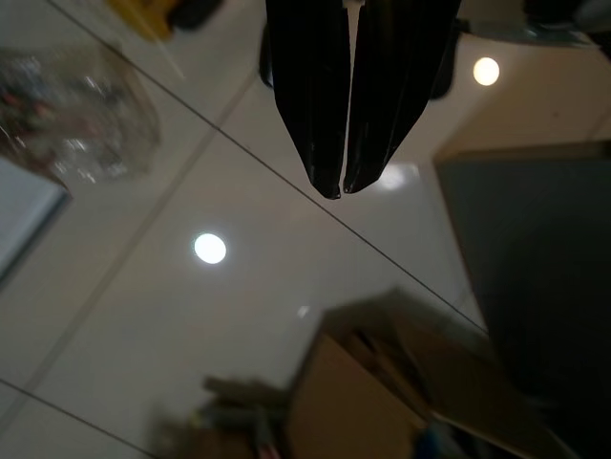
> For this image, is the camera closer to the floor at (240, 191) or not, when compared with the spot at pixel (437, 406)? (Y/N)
N
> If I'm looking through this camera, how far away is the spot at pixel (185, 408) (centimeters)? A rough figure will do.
Roughly 81 centimeters from the viewpoint.
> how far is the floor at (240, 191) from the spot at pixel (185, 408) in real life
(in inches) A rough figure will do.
That's roughly 19 inches.
